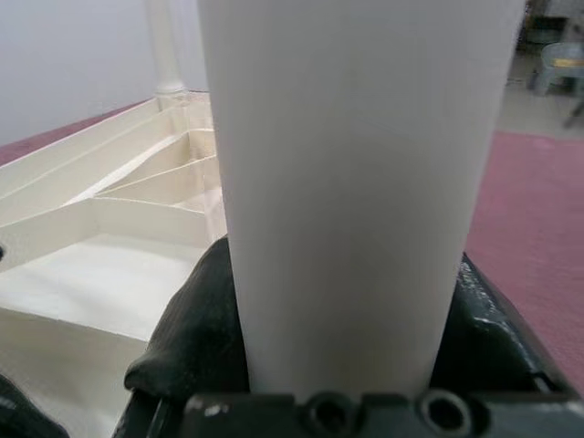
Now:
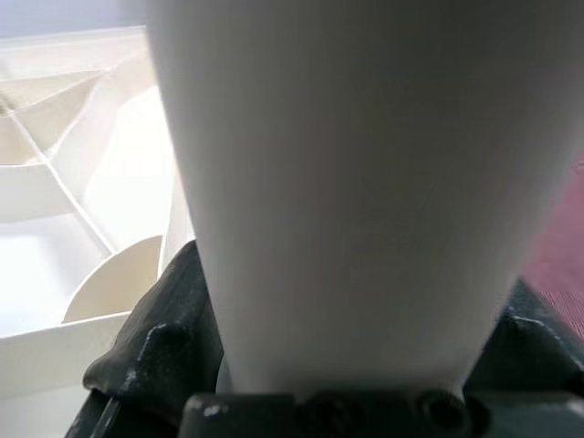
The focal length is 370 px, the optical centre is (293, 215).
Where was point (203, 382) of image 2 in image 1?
on the gripper
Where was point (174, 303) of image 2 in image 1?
on the gripper
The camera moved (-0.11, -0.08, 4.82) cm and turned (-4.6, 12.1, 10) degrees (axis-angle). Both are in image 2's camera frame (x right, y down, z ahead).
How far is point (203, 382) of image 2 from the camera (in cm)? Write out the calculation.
Match in image 1: it moves with the camera, so can't triangulate
Estimated depth ~ 6.1 cm
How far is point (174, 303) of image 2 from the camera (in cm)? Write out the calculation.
Match in image 1: it moves with the camera, so can't triangulate
Estimated depth ~ 6.3 cm
